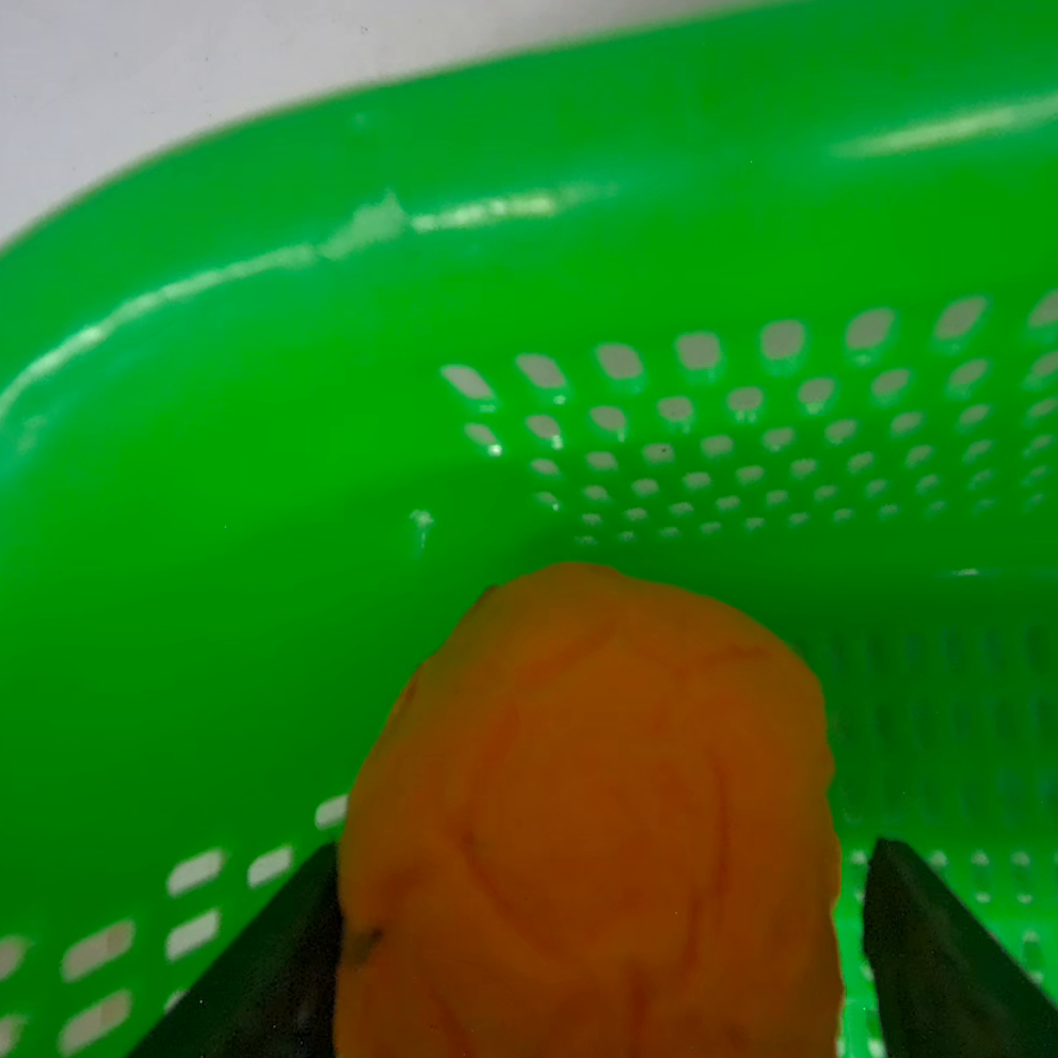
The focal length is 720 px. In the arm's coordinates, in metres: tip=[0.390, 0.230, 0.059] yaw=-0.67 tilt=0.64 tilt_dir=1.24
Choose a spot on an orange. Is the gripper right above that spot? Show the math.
Orange: pixel (592, 817)
Going straight down, the gripper lands at: (606, 879)
Error right in the picture ≈ 0.003 m
Error up in the picture ≈ 0.012 m
Picture right, in the arm's axes = (cos(yaw), sin(yaw)) = (cos(-0.67), sin(-0.67)) = (0.784, -0.621)
Picture up, in the arm's axes = (-sin(yaw), cos(yaw)) = (0.621, 0.784)
Move = error right × picture right + error up × picture up = 0.003 × (0.784, -0.621) + 0.012 × (0.621, 0.784) = (0.010, 0.008) m
New position = tip + move = (0.390, 0.230) + (0.010, 0.008) = (0.400, 0.238) m
Distance to move = √(0.010² + 0.008²) = 0.013 m
Lined up (within 0.02 m)? 0.013 < 0.02, so yes
